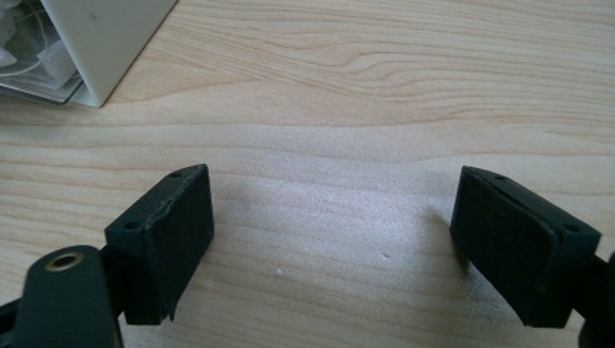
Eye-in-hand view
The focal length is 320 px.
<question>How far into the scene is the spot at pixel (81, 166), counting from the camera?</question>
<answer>~11.2 cm</answer>
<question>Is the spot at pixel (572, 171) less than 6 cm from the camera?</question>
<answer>No</answer>
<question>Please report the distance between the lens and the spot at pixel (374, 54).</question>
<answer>~13.9 cm</answer>
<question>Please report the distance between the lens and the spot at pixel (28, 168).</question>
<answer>~11.2 cm</answer>
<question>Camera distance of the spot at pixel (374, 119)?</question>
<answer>~12.2 cm</answer>
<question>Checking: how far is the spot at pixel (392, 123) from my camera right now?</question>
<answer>~12.1 cm</answer>
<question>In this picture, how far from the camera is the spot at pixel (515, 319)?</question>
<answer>~8.9 cm</answer>
